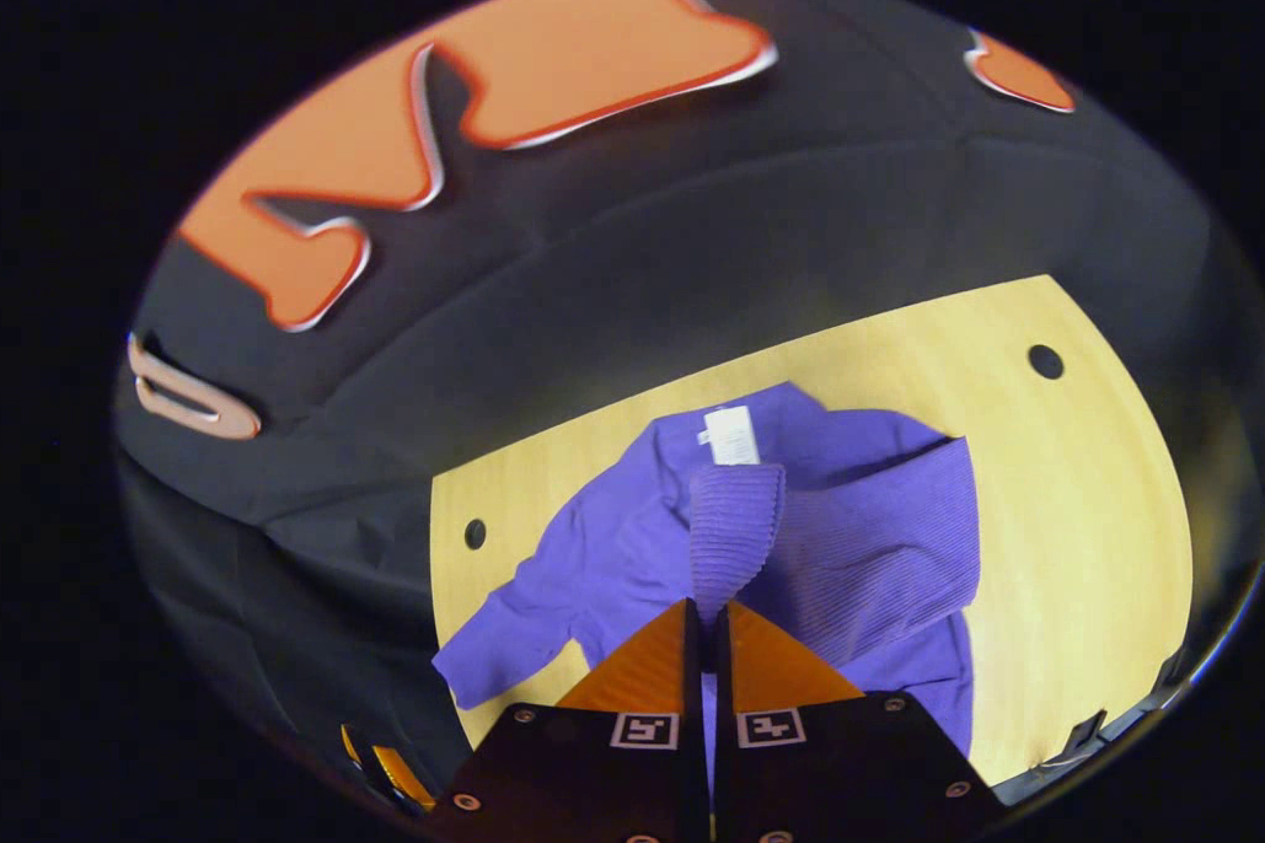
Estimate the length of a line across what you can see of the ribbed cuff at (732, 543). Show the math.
Physical size ≈ 3.0 cm
Opposite edges: (690, 543), (773, 543)
Apparent size = 773 − 690 = 83 px
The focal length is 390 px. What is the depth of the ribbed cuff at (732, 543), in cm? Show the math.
Depth = focal length × physical size / apparent size = 390 × 3.0 / 83 = 14.1 cm
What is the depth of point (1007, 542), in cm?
29.3
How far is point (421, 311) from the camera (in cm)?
23.2
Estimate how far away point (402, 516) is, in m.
0.591
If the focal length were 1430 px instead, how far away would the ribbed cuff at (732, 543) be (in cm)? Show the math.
Depth = focal length × physical size / apparent size = 1430 × 3.0 / 83 = 51.7 cm
